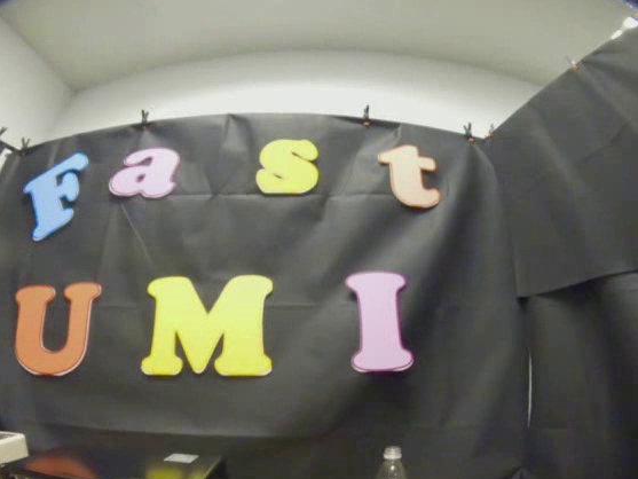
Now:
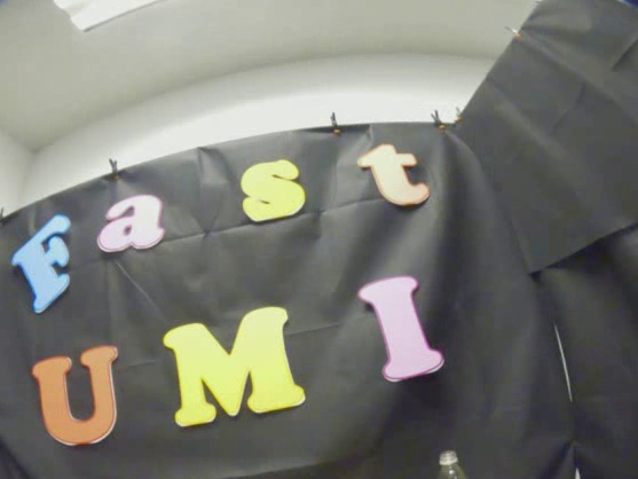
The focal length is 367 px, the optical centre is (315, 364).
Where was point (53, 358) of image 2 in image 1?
[38, 286]
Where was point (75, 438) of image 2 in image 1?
[40, 367]
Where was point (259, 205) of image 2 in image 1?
[271, 178]
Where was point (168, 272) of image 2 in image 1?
[169, 224]
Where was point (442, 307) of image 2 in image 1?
[424, 311]
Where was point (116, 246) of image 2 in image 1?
[125, 191]
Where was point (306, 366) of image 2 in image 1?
[279, 339]
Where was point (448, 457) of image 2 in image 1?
[392, 452]
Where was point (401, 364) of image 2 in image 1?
[371, 357]
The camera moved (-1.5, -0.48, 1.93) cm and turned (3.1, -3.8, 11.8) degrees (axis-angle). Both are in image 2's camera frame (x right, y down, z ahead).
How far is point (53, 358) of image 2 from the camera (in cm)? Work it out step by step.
Same point in image 1: (38, 286)
Lens distortion: too large to triangulate
Estimated depth: about 92.3 cm
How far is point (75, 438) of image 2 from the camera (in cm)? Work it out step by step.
Same point in image 1: (40, 367)
Lens distortion: too large to triangulate
Estimated depth: about 88.6 cm
